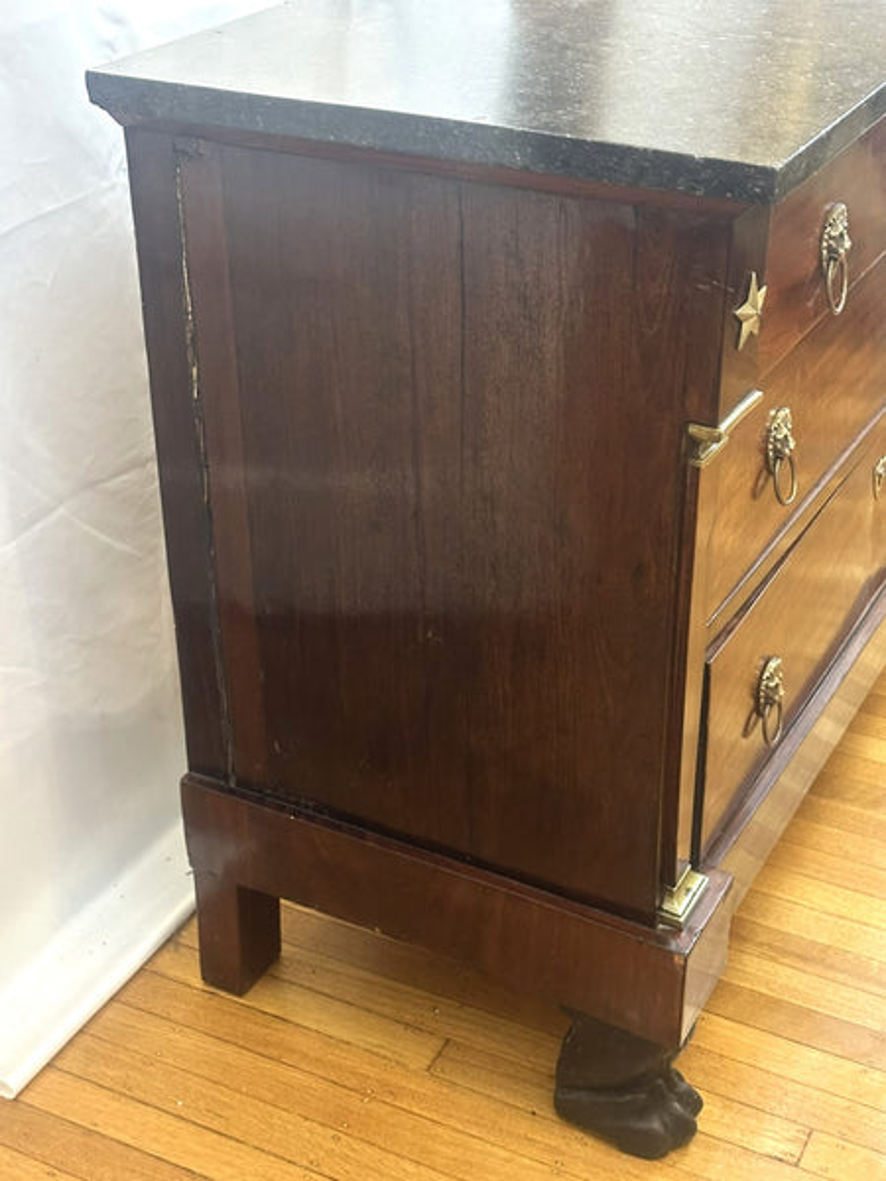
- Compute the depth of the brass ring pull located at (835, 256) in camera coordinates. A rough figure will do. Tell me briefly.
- Estimated at 7 ft.
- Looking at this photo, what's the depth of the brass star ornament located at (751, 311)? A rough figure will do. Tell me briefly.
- Around 6 ft.
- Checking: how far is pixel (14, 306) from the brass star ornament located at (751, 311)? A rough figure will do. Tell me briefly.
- Roughly 2 ft.
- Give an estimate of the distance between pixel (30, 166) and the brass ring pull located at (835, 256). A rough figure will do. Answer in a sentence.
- They're about 2 ft apart.
